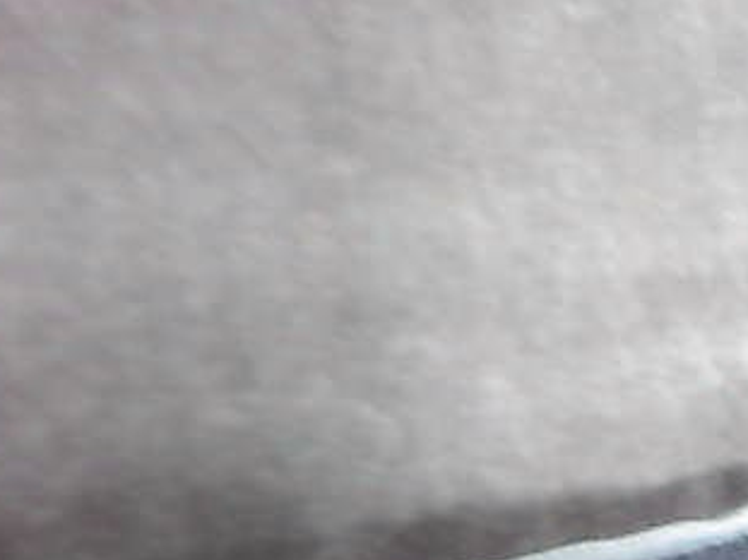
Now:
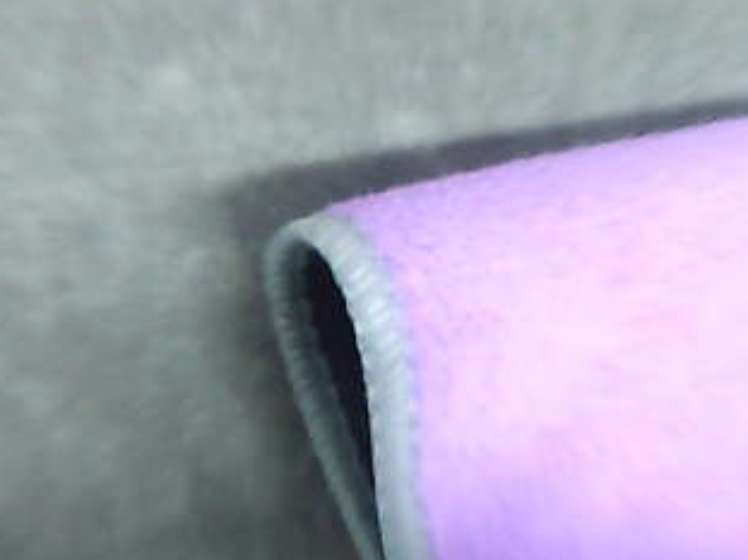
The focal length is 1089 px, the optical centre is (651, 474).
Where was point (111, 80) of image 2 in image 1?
out of view
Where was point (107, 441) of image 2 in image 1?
out of view
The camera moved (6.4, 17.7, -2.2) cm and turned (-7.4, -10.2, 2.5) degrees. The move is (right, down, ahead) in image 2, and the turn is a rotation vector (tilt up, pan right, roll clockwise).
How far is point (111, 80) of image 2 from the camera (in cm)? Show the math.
Same point in image 1: out of view, so can't triangulate
Depth: about 15.1 cm
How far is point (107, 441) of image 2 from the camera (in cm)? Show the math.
Same point in image 1: out of view, so can't triangulate
Depth: about 14.9 cm
